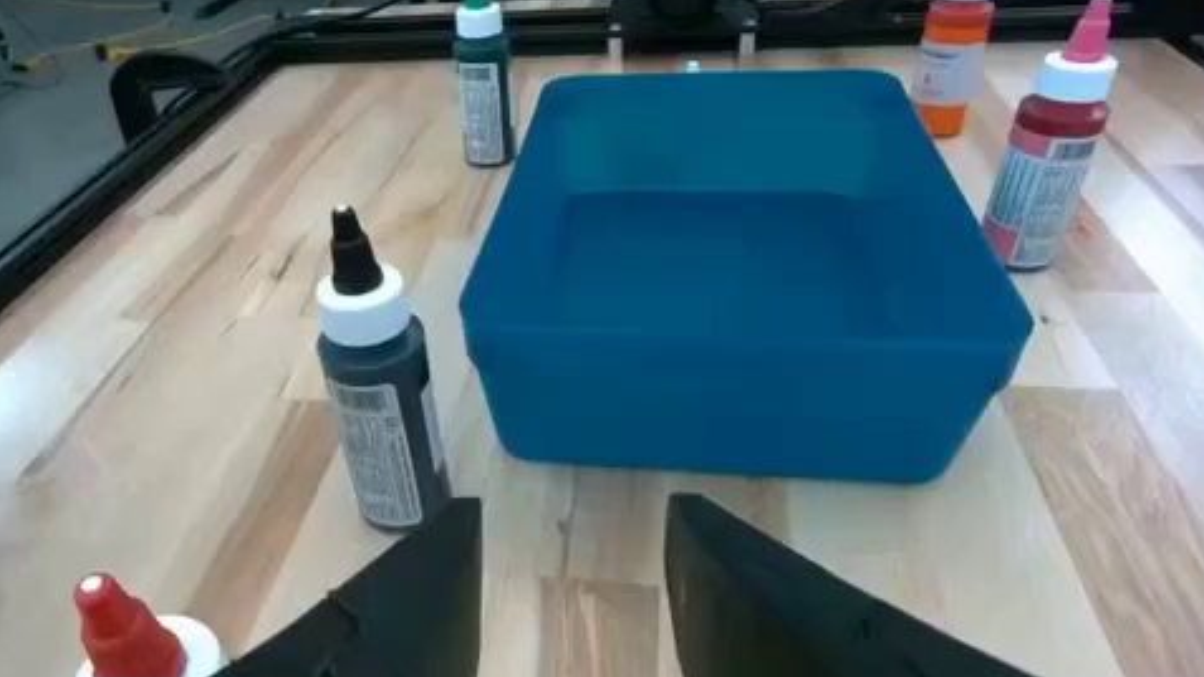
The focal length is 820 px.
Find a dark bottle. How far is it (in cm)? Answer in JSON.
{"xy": [374, 339], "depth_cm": 25.1}
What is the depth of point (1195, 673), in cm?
22.7
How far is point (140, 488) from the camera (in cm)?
33.0
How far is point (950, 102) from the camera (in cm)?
50.6
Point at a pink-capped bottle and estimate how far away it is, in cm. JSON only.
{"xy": [1058, 130], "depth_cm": 35.2}
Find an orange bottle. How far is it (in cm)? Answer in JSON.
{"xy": [945, 87], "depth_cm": 50.1}
